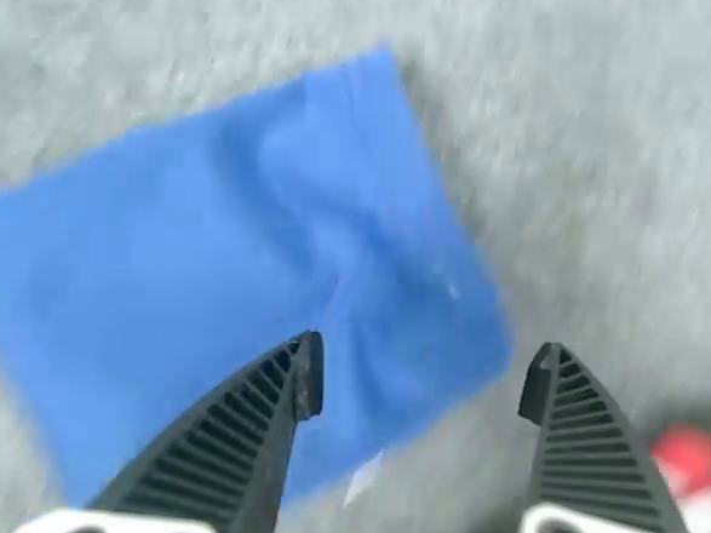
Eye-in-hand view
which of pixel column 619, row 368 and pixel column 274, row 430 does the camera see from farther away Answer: Pixel column 619, row 368
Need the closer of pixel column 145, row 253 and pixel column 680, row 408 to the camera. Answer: Pixel column 145, row 253
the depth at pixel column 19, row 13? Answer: Approx. 0.213 m
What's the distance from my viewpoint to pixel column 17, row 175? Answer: Approx. 0.212 m
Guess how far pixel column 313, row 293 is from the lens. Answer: Approx. 0.223 m
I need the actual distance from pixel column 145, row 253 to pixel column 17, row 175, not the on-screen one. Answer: Approx. 0.057 m
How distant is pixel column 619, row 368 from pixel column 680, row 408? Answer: Approx. 0.037 m
